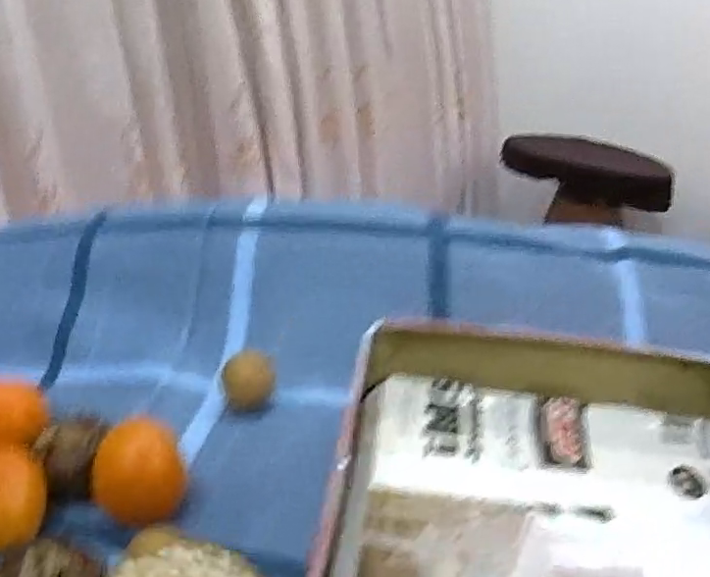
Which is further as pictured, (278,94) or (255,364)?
(278,94)

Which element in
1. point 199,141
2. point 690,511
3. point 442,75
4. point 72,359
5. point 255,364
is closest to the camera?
point 690,511

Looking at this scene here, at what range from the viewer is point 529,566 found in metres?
0.186

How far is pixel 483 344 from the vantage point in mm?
249

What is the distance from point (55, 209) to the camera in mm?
1096

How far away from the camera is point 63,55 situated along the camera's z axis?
1054 mm

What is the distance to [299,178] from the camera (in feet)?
5.187

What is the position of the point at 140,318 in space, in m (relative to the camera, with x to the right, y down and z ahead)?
(-0.119, 0.015, 0.322)

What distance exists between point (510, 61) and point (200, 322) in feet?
7.978

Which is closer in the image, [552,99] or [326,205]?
[326,205]

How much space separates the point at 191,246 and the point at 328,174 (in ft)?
4.597

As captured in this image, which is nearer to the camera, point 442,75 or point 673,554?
point 673,554

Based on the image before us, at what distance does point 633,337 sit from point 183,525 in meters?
0.237

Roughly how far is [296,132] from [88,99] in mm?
587

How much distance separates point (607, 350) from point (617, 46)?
7.747 ft

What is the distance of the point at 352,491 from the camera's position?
21.8 centimetres

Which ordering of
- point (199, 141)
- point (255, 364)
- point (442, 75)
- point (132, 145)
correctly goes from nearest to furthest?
point (255, 364) → point (132, 145) → point (199, 141) → point (442, 75)

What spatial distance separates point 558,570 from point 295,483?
4.21 inches

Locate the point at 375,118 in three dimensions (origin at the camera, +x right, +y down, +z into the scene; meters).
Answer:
(0.088, -0.540, 1.869)

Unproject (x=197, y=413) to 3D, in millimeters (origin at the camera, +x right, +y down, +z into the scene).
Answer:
(-72, 57, 265)

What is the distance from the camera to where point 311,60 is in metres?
1.578

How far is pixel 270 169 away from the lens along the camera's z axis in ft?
4.924

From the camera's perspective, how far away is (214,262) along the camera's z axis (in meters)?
0.332
